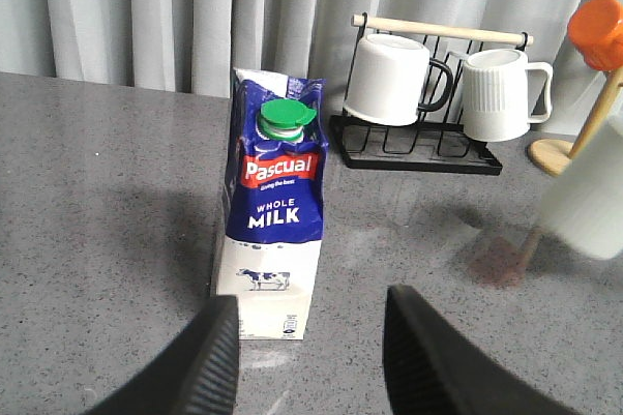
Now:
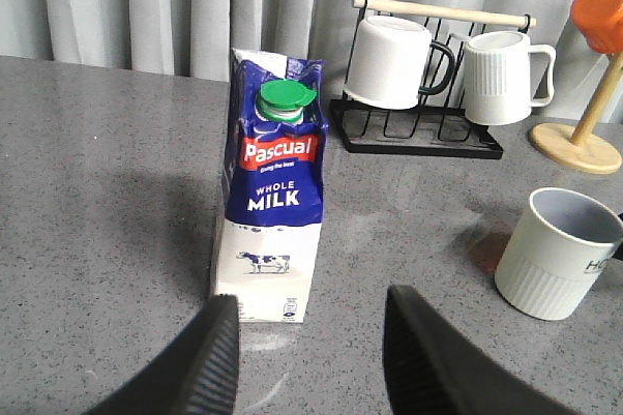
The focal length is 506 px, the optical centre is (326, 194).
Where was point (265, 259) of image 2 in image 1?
[265, 276]
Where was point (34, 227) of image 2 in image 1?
[35, 243]
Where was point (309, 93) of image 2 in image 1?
[310, 112]
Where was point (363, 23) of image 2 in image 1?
[363, 41]
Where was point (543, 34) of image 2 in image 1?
[540, 52]
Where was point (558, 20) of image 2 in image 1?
[555, 37]
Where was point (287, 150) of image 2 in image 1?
[287, 168]
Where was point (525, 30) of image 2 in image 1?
[522, 48]
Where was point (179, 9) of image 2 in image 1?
[181, 27]
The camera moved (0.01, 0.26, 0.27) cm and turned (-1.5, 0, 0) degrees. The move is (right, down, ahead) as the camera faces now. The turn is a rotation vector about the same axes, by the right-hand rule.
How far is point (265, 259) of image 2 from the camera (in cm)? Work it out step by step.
Match in image 1: (265, 276)
Lens distortion: small
Without the rotation = (265, 276) rotated by (1.5, 0, 0) degrees = (265, 262)
Parallax in y = 262 − 259 = 3 px, too small to triangulate
Depth ≈ 35.9 cm
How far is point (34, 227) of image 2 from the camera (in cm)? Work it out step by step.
Match in image 1: (35, 243)
Lens distortion: small
Without the rotation = (35, 243) rotated by (1.5, 0, 0) degrees = (36, 230)
Parallax in y = 230 − 227 = 3 px, too small to triangulate
Depth ≈ 45.3 cm
